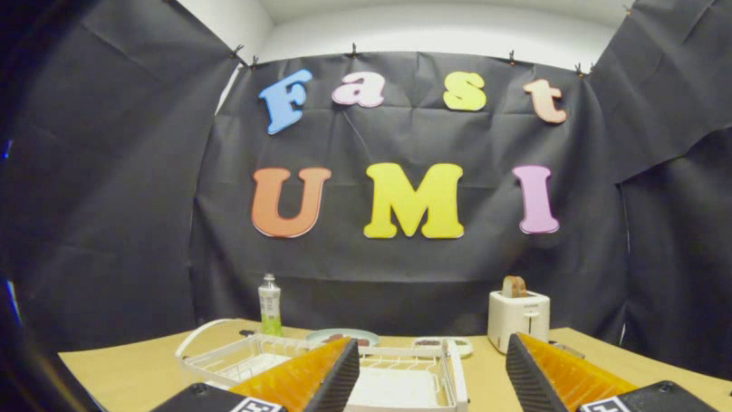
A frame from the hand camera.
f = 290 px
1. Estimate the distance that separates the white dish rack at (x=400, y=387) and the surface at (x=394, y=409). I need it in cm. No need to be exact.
20
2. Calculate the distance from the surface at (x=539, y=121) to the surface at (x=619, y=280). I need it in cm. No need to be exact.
81
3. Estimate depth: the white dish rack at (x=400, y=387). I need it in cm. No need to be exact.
40
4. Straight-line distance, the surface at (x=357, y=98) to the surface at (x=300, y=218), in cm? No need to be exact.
61
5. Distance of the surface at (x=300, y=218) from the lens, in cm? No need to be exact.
104
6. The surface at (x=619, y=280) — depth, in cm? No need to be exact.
74
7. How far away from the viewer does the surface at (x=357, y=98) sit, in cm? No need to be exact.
116
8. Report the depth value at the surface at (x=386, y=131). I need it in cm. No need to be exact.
109
